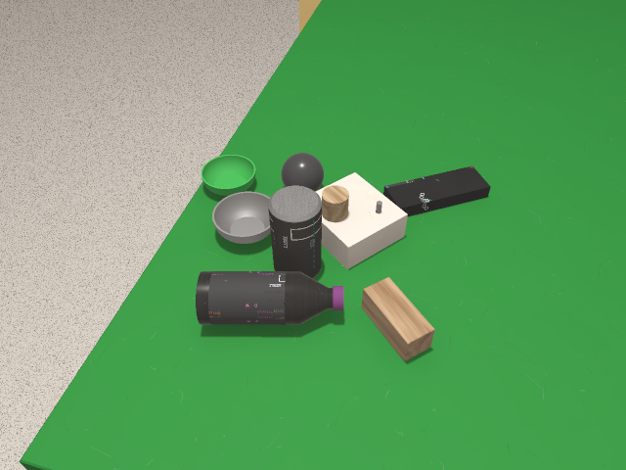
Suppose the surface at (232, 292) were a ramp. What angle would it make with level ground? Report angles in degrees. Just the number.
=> 26
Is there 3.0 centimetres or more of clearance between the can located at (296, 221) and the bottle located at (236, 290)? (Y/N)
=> N
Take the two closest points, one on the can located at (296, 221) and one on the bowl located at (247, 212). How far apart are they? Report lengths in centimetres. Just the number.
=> 2.2
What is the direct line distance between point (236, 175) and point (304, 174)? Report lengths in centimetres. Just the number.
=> 13.9
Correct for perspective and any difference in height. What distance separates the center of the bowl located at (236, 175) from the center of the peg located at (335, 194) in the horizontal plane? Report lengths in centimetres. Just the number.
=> 20.1
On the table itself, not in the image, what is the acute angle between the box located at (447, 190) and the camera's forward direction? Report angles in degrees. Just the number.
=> 72
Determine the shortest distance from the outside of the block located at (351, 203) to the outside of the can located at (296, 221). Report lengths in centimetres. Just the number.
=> 1.8
